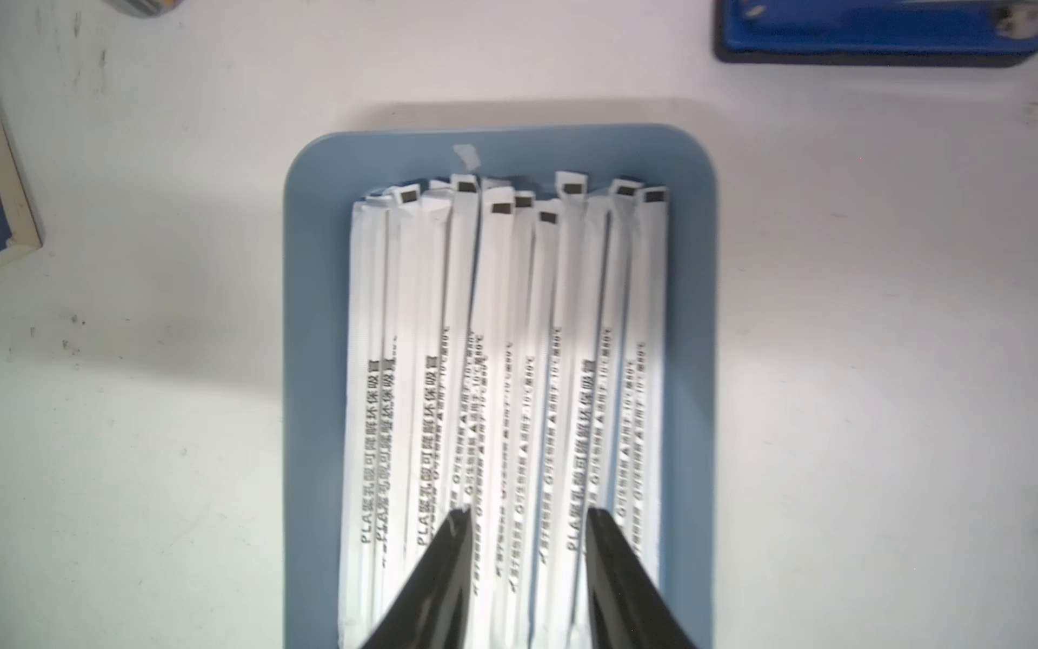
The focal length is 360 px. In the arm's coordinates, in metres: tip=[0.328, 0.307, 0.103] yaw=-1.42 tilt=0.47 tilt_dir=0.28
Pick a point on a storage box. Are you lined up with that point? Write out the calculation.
Storage box: pixel (694, 336)
Going straight down, the gripper lands at: (531, 431)
Gap right in the image ≈ 0.072 m
Gap up in the image ≈ 0.046 m
Image right, in the arm's axes = (cos(yaw), sin(yaw)) = (cos(-1.42), sin(-1.42)) = (0.150, -0.989)
Image up, in the arm's axes = (-sin(yaw), cos(yaw)) = (0.989, 0.150)
Move = gap right × image right + gap up × image up = 0.072 × (0.150, -0.989) + 0.046 × (0.989, 0.150) = (0.056, -0.064) m
New position = tip + move = (0.328, 0.307) + (0.056, -0.064) = (0.384, 0.243) m
Length of the move = √(0.056² + (-0.064)²) = 0.085 m
Lined up (within 0.02 m)? 0.085 ≥ 0.02, so no
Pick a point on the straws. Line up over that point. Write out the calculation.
Straws: pixel (505, 315)
Going straight down, the gripper lands at: (531, 431)
Gap right in the image ≈ -0.013 m
Gap up in the image ≈ 0.055 m
Image right, in the arm's axes = (cos(yaw), sin(yaw)) = (cos(-1.42), sin(-1.42)) = (0.150, -0.989)
Image up, in the arm's axes = (-sin(yaw), cos(yaw)) = (0.989, 0.150)
Move = gap right × image right + gap up × image up = -0.013 × (0.150, -0.989) + 0.055 × (0.989, 0.150) = (0.052, 0.021) m
New position = tip + move = (0.328, 0.307) + (0.052, 0.021) = (0.380, 0.328) m
Length of the move = √(0.052² + 0.021²) = 0.056 m
Lined up before the move (within 0.02 m)? 0.056 ≥ 0.02, so no
